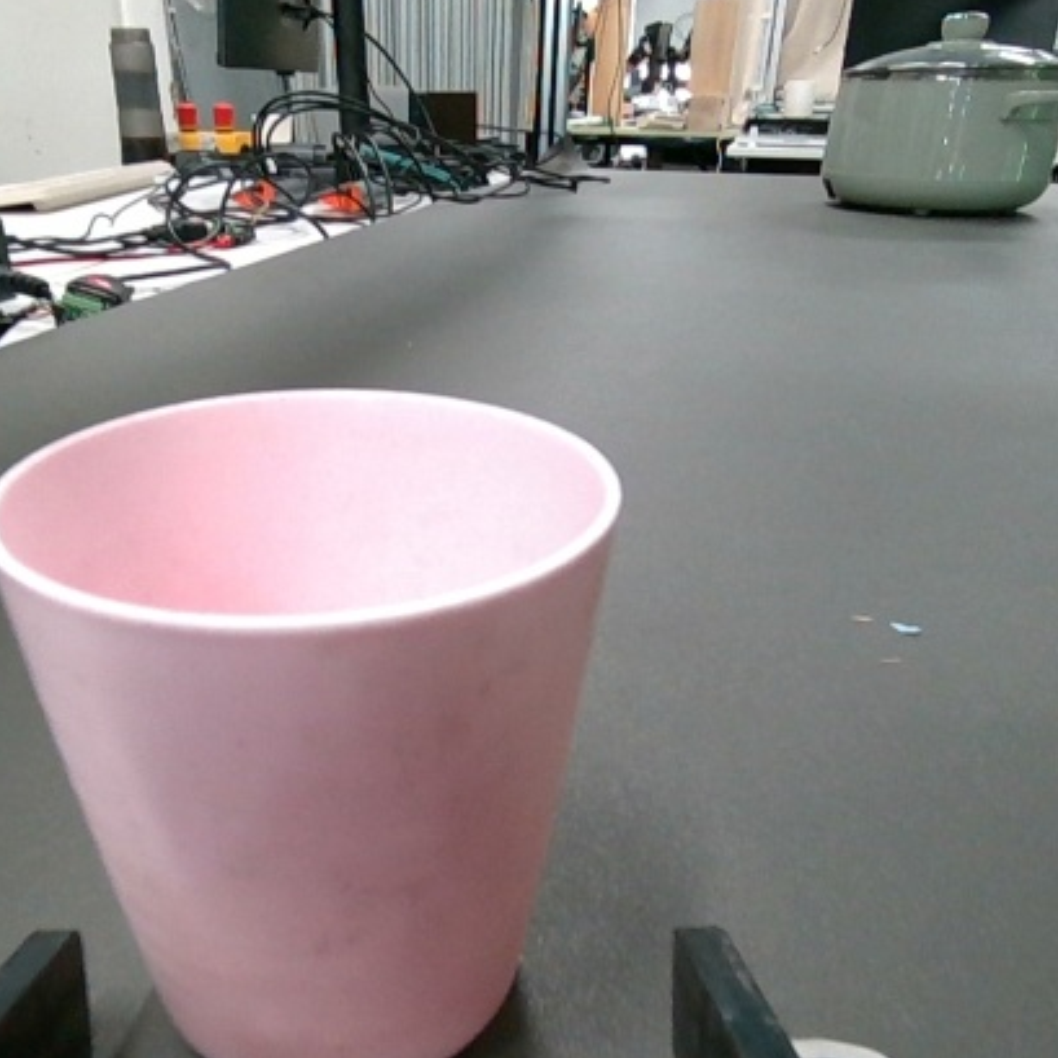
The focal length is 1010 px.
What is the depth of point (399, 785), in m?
0.103
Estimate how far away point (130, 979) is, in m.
0.156
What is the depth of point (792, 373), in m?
0.484
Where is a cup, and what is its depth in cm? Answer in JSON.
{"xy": [334, 795], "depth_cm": 10.1}
